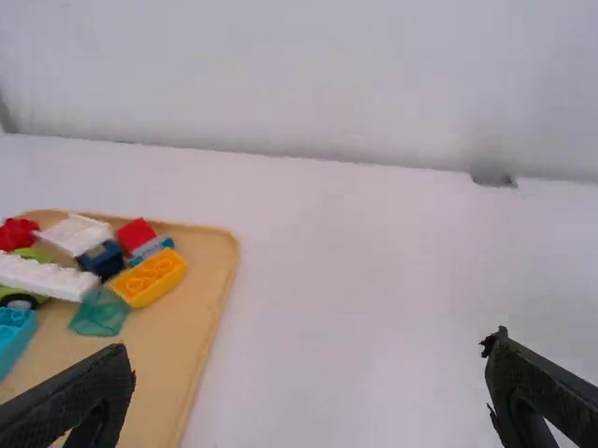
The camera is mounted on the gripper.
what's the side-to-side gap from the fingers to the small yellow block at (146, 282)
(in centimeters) Left by 15.3 centimeters.
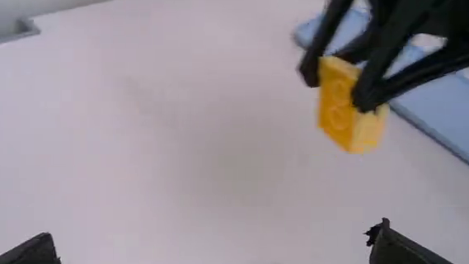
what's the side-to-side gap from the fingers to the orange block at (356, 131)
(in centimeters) Right by 7.1 centimeters.
